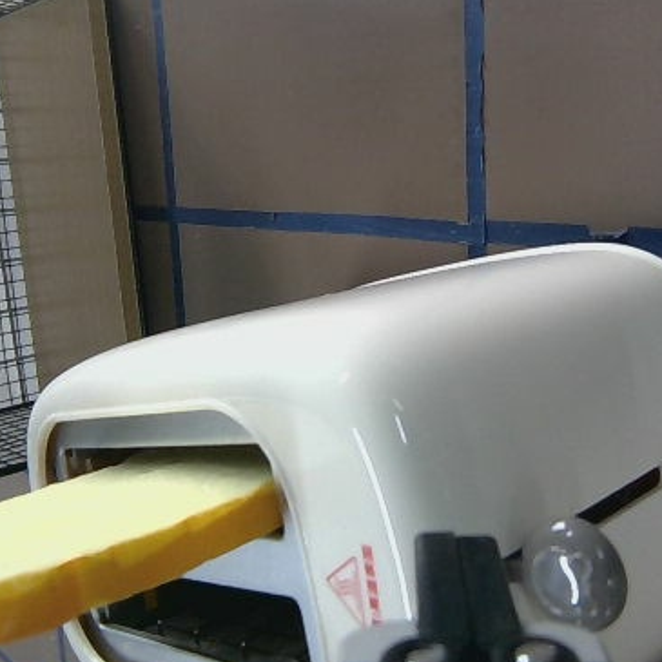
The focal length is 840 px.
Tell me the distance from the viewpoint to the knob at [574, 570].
It's 175 millimetres away.

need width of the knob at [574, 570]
Approximately 23 millimetres.

